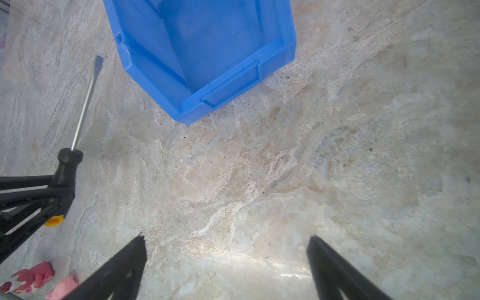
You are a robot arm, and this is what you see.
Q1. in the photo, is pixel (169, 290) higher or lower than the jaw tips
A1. Lower

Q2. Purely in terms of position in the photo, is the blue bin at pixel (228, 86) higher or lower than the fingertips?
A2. Higher

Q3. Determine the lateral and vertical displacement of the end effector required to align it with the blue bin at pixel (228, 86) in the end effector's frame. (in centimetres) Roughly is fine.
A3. 1cm to the left / 6cm up

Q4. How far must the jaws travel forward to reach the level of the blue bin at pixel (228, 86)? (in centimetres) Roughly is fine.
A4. 13cm

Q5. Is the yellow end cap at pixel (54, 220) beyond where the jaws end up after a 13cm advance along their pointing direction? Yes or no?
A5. No

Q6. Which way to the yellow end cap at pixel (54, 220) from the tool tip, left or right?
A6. Left

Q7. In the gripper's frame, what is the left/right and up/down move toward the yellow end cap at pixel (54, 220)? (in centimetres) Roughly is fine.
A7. 21cm to the left / 7cm down

